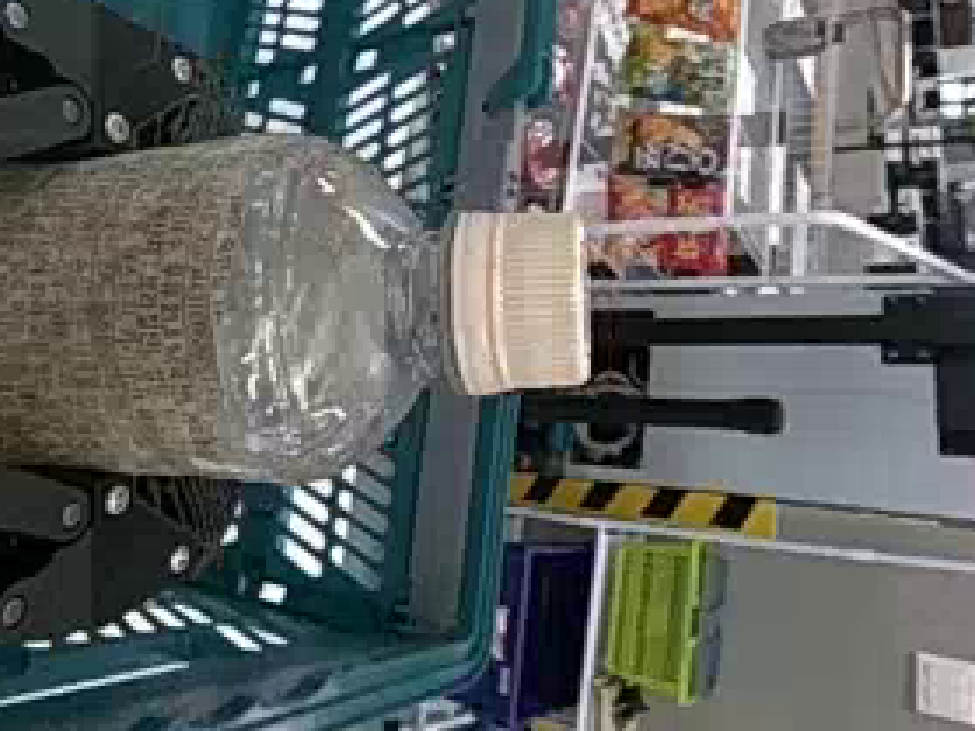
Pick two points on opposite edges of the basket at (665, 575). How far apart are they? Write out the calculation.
Real size ≈ 24.9 cm
Edge pixels: (612, 617), (717, 626)
Apparent size = √((717 - 612)² + (626 - 617)²) = 105 px
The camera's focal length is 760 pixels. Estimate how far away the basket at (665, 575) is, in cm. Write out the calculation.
Depth = focal length × real size / apparent size = 760 × 24.9 / 105 = 180.2 cm
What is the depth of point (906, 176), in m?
7.83
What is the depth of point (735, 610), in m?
1.90
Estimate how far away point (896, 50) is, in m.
7.56
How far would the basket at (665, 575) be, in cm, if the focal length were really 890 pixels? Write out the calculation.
Depth = focal length × real size / apparent size = 890 × 24.9 / 105 = 211.1 cm
